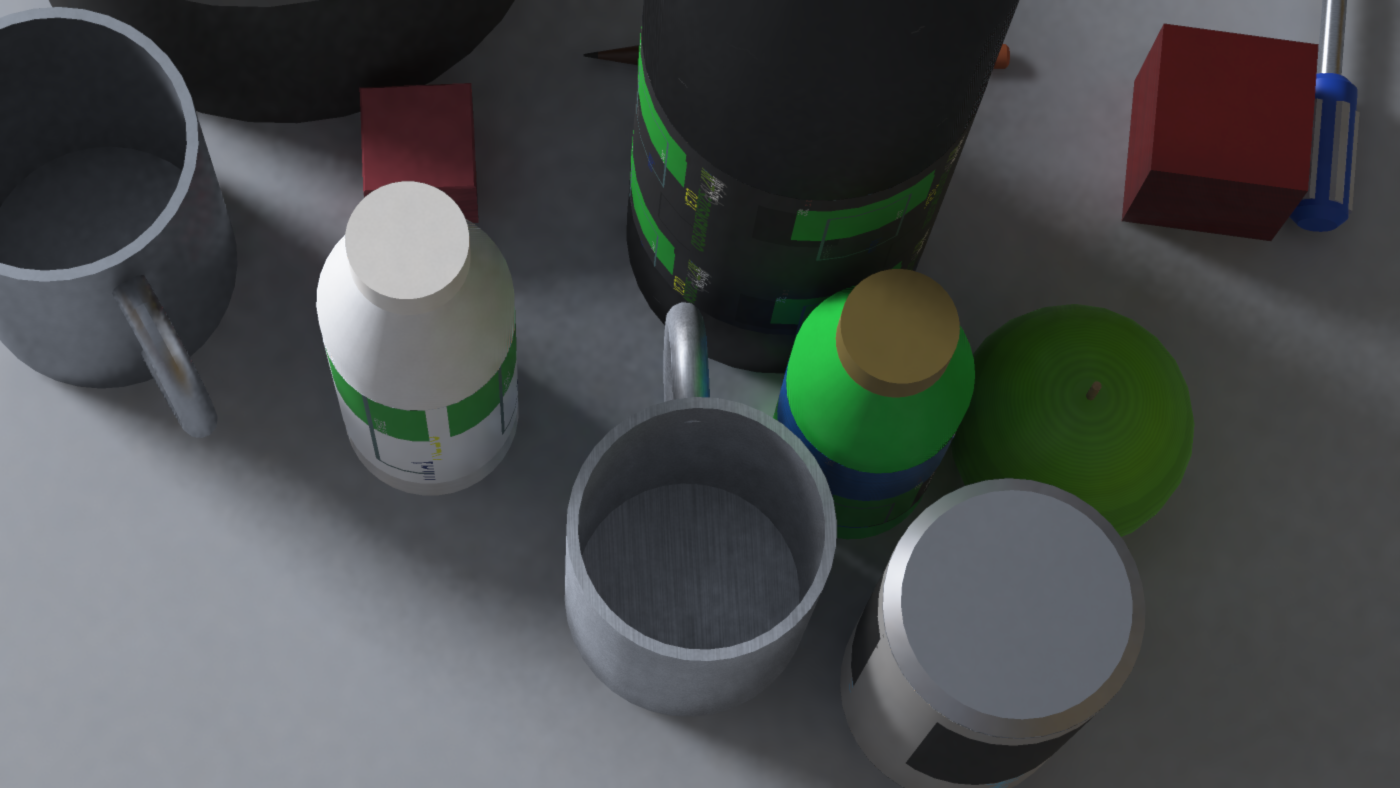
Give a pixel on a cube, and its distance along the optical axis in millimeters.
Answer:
(421, 140), 865 millimeters

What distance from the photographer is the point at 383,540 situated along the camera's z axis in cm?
86.6

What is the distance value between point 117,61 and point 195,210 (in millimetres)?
52

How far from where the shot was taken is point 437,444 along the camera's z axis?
81.4cm

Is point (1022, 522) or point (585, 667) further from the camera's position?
point (585, 667)

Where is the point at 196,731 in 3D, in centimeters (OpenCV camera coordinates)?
(-14.2, 9.5, 84.8)

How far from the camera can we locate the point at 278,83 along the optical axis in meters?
0.865

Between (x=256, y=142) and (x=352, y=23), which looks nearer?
(x=352, y=23)

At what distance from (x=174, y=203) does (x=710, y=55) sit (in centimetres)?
17.7

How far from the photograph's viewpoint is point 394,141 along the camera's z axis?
2.835 ft

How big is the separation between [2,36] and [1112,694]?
33.8 cm

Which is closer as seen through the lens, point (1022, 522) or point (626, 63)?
point (1022, 522)

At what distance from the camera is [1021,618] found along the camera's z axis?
2.440 ft

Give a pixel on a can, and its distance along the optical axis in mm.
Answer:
(991, 636), 742 mm

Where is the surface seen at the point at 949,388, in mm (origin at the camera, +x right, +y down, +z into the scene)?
(64, -1, 773)

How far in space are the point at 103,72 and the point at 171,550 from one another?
5.44 inches

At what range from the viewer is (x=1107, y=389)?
822 mm

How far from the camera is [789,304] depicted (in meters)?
0.819

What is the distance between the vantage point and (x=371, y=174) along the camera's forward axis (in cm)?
86.1
